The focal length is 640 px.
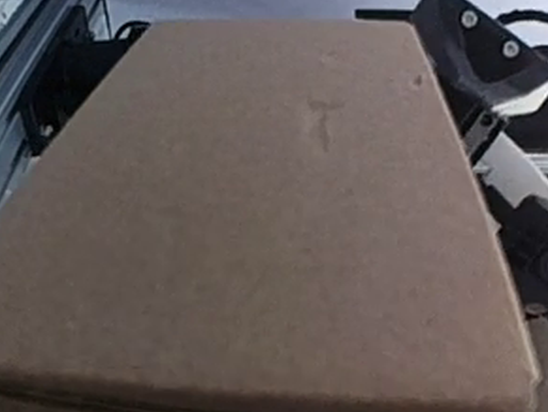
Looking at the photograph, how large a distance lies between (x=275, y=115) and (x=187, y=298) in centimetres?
4.1

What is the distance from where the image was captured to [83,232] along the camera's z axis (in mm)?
69

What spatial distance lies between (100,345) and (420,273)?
0.03 metres

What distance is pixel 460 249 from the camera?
2.64 inches

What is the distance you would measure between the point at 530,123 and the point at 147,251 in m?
0.32

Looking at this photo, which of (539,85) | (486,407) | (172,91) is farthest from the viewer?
(539,85)

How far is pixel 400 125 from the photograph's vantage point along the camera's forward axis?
0.09 m

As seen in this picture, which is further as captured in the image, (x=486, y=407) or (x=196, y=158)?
(x=196, y=158)

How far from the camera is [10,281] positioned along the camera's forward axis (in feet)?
0.20

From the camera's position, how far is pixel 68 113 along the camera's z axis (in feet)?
1.67

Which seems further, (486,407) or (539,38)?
(539,38)

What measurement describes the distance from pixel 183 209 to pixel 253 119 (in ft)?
0.08

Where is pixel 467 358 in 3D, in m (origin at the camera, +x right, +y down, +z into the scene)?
(0.017, 0.013, 0.054)

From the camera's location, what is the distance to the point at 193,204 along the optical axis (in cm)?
7.4

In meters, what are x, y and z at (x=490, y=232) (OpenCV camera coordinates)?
(0.024, 0.003, 0.070)

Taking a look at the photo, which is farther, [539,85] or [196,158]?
[539,85]

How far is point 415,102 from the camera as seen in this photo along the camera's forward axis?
9.9cm

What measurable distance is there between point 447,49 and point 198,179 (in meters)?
0.17

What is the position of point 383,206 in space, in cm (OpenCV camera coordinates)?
(1.3, 0.0, 7.4)

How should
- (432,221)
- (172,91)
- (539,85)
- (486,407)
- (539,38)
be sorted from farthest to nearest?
(539,38)
(539,85)
(172,91)
(432,221)
(486,407)

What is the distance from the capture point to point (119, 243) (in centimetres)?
6.7

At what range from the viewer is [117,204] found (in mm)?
74

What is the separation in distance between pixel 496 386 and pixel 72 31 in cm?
58.0
